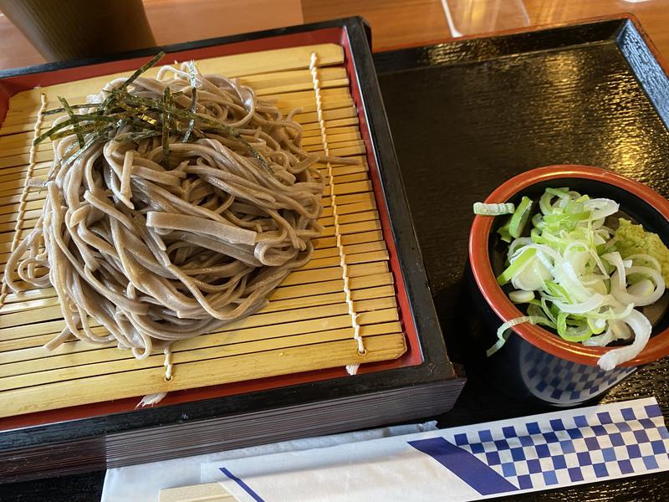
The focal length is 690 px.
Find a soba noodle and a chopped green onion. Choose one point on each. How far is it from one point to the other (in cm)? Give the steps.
Soba noodle: pixel (171, 212), depth ≈ 31.1 cm
Chopped green onion: pixel (493, 208), depth ≈ 31.8 cm
Offset in the image plane ≈ 14.8 cm
Depth offset = 31.8 - 31.1 = 0.7 cm
Straight-line distance = √(offset in the image plane² + depth offset²) = √(14.8² + 0.7²) = 14.8 cm
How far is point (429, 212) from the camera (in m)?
0.408
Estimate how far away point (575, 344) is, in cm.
28.9
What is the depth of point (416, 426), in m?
0.345
